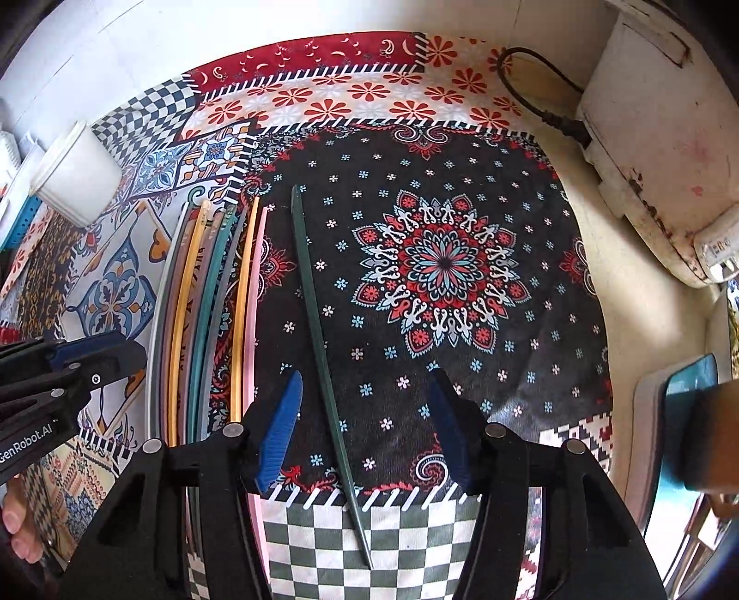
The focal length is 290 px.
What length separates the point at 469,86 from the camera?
0.22 metres

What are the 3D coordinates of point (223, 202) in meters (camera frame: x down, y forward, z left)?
(-0.074, 0.179, 0.099)

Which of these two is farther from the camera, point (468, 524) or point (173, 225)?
point (173, 225)

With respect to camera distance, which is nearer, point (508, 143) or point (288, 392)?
point (288, 392)

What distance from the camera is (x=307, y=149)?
0.624ft

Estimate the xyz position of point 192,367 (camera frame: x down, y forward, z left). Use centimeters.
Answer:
(3.6, 14.0, 9.7)

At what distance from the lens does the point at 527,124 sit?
0.20m

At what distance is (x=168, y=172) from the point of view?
189 millimetres

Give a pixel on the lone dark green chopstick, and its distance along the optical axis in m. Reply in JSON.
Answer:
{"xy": [318, 333], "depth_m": 0.145}

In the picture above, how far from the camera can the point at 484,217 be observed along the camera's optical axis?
16.6cm

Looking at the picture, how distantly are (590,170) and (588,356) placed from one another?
0.18 metres

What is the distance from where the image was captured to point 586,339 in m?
0.14

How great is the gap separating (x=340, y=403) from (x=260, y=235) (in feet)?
0.36

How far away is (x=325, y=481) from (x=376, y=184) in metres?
0.18

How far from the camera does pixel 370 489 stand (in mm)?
122

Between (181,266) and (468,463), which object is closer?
(468,463)

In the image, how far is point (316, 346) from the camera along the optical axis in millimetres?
142

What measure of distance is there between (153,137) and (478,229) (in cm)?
34.4
